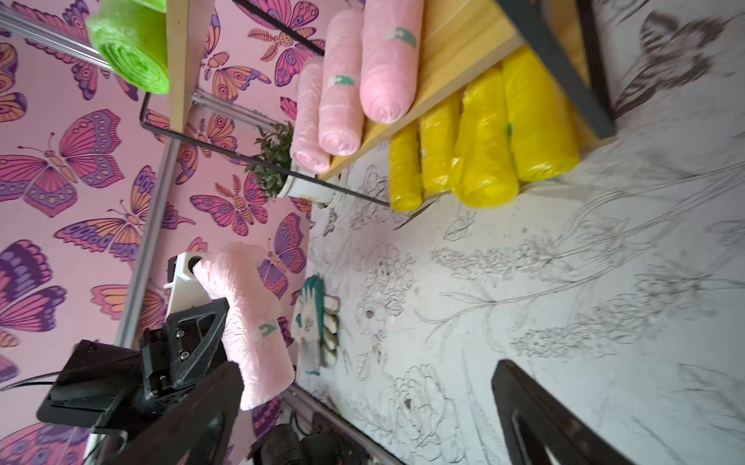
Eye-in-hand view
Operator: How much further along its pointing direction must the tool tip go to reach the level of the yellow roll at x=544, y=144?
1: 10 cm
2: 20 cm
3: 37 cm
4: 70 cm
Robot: 2: 20 cm
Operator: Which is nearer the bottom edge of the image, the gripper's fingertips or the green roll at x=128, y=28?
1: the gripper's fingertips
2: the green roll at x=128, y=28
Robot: 1: the gripper's fingertips
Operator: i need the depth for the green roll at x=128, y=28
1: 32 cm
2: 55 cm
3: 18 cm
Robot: 3: 18 cm
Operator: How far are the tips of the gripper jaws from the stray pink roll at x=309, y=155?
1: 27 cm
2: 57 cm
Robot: 1: 27 cm
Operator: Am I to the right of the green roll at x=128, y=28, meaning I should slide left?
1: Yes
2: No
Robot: 1: Yes
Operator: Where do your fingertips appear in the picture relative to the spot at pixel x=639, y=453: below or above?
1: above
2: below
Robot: 1: above
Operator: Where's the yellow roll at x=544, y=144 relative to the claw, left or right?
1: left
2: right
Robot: 2: right
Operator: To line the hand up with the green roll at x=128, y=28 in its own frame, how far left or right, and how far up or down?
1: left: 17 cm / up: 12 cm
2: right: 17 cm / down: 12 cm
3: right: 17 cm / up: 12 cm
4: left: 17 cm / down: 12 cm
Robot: 1: left: 17 cm / up: 12 cm
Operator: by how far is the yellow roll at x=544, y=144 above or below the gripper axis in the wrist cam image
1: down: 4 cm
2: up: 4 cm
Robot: 2: up: 4 cm
